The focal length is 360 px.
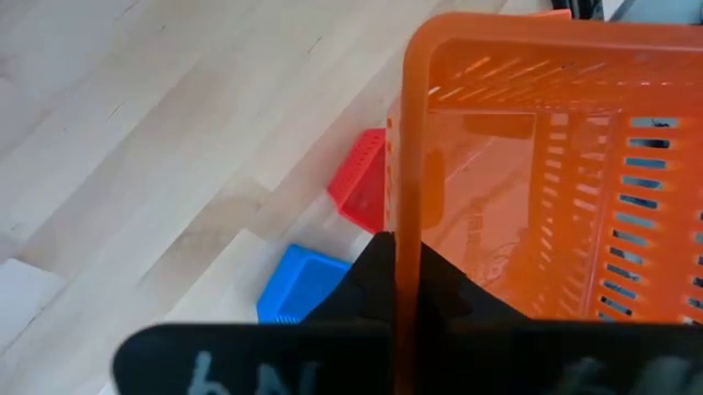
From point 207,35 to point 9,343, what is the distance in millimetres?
310

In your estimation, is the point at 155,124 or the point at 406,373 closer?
the point at 406,373

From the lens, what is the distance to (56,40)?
253mm

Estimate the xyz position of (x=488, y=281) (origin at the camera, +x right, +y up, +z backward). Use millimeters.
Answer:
(82, -51, -209)

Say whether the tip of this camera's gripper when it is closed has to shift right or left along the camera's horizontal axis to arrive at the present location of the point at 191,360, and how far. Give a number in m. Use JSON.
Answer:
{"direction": "left", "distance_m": 0.026}

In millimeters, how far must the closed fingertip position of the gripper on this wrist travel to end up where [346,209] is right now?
316

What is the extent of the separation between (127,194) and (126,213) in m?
0.018

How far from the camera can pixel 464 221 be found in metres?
0.200

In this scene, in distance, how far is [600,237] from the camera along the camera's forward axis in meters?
0.196

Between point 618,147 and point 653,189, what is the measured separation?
0.027 meters

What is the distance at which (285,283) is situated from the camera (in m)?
0.395

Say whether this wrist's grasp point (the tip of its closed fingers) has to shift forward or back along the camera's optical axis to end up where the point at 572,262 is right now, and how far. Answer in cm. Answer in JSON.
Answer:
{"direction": "forward", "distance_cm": 9.5}

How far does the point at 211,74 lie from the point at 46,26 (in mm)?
114

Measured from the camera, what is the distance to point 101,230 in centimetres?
31.0

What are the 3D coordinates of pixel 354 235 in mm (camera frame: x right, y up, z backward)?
(5, -52, -474)

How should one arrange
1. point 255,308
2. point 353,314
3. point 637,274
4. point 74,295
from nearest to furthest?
point 353,314
point 637,274
point 74,295
point 255,308

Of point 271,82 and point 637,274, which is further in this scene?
point 271,82

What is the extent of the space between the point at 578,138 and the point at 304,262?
0.944 ft

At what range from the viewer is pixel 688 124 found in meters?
0.169

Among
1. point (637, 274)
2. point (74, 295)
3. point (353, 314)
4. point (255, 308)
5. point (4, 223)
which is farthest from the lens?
point (255, 308)

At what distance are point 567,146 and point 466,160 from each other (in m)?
0.061

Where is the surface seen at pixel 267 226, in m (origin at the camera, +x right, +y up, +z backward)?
(-0.093, -0.034, -0.400)

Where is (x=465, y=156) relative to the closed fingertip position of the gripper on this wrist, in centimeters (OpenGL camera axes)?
(5.3, 4.0, -8.5)

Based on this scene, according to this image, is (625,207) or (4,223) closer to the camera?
(625,207)

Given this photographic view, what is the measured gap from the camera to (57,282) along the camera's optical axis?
0.990ft

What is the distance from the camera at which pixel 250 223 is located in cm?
38.7

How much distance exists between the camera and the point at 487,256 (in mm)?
206
